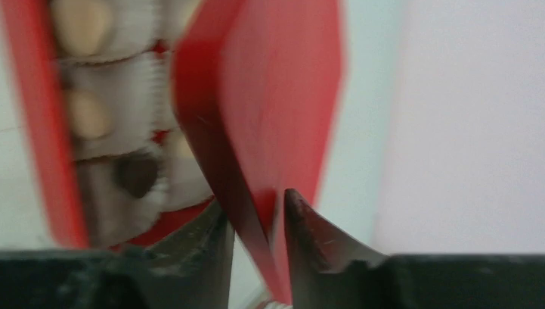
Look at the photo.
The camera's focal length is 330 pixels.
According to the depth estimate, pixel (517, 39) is 19.7 inches from the camera.
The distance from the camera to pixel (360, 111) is 21.4 inches.
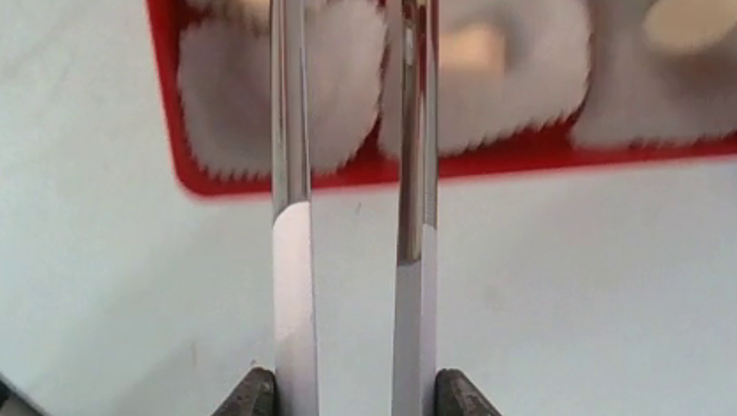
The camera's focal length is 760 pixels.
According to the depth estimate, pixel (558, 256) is 14.4 inches from the camera.
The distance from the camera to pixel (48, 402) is 14.7 inches.
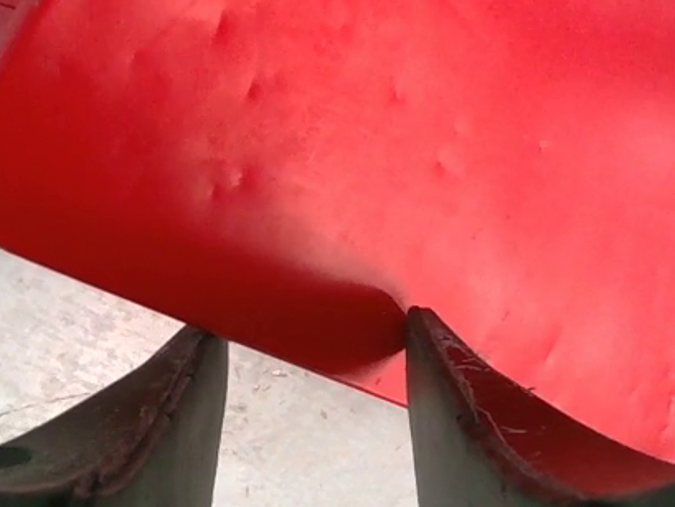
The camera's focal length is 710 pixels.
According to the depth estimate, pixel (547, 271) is 6.8 inches from the camera.
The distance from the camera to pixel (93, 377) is 7.4 inches.
